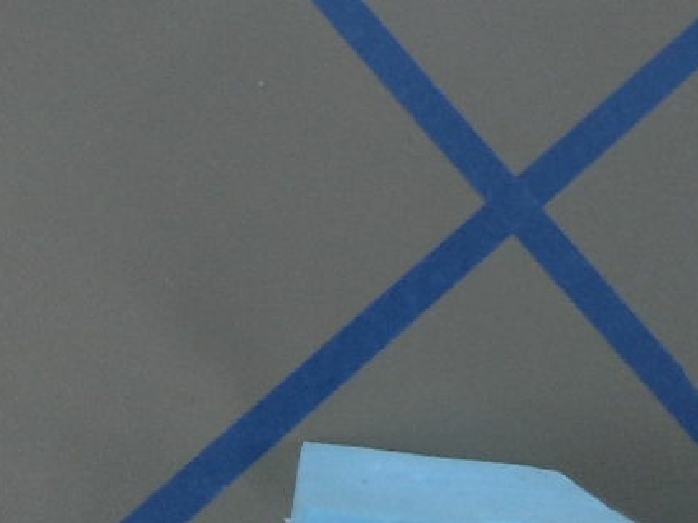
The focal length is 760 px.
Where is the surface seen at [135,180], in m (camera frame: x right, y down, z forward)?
(-0.050, -0.019, 0.183)

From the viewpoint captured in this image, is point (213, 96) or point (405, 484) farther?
point (213, 96)

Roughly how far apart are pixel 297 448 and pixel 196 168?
70mm

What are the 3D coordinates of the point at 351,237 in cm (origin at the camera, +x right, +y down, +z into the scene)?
(0.1, -0.6, 18.5)

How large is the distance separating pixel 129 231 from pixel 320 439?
0.218 feet

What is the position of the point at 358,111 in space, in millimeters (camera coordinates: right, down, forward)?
(2, -37, 186)

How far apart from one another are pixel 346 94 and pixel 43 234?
78 mm

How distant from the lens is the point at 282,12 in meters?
0.187

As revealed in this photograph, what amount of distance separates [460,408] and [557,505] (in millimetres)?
45

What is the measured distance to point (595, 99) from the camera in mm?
189

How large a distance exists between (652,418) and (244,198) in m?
0.114

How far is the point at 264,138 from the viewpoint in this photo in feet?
0.607

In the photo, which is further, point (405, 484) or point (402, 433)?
point (402, 433)

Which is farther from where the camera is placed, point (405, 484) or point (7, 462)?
point (7, 462)

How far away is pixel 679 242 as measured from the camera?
189mm

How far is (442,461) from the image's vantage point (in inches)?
6.95

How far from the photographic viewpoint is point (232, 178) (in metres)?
0.184

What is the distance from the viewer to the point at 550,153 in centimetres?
18.8

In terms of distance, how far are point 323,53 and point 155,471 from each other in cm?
10.6

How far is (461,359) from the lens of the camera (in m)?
0.185

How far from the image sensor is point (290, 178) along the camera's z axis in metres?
0.185
